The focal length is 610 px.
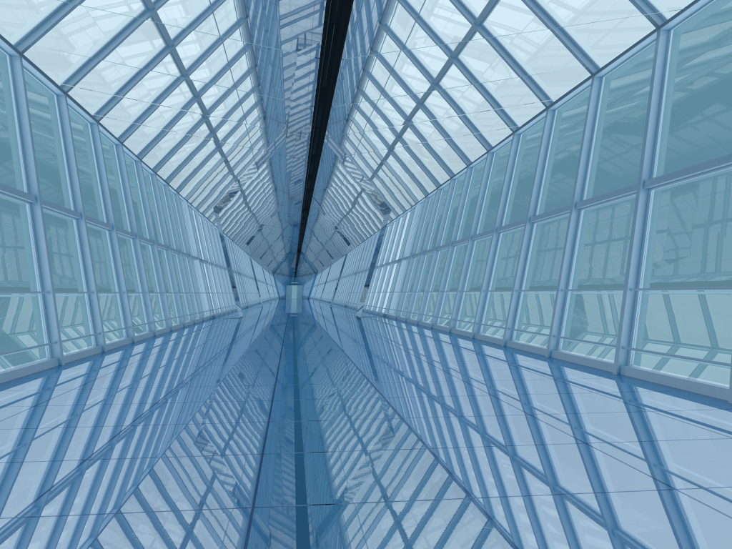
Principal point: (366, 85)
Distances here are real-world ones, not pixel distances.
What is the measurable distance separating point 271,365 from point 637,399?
15.2 feet

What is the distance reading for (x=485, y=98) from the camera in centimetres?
1052

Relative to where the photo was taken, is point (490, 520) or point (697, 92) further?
point (697, 92)

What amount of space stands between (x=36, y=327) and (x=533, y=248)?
72.3 feet

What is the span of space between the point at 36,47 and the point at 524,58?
23.6 ft

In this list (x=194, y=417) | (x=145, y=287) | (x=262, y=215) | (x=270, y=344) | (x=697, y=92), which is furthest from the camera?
(x=697, y=92)

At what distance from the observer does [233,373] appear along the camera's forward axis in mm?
7255

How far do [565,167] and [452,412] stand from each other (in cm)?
3199

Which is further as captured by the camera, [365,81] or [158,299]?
[158,299]

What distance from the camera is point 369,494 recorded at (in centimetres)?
288

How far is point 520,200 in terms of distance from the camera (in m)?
31.6

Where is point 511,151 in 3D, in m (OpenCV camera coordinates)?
(3.38, 1.53, 14.07)

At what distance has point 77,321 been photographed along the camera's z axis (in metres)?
23.1

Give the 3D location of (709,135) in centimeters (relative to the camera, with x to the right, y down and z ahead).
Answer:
(2391, 345, 4213)

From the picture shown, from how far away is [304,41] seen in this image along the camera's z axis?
6825mm

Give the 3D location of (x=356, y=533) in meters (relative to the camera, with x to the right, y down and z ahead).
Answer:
(-0.04, 1.78, 2.41)

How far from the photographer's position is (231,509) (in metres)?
2.69

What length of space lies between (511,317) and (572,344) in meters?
21.4

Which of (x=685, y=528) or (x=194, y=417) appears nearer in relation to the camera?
(x=685, y=528)

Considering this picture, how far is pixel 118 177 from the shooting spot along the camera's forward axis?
1134 inches

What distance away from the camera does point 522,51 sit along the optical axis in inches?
329

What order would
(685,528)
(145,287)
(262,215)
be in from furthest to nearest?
(262,215), (145,287), (685,528)

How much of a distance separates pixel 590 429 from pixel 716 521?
5.91ft
